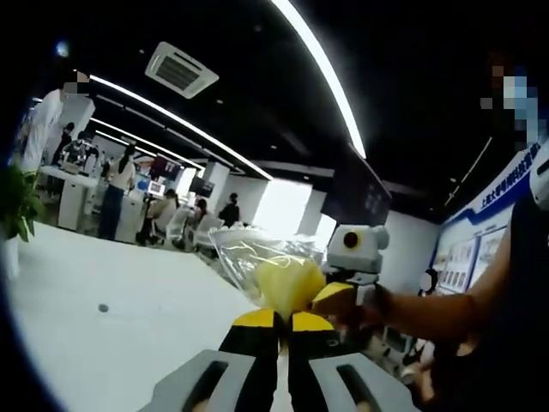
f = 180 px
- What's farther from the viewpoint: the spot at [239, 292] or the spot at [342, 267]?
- The spot at [239, 292].
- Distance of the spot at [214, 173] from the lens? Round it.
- 5.5m.
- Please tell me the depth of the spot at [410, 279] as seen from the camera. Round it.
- 3.2m.
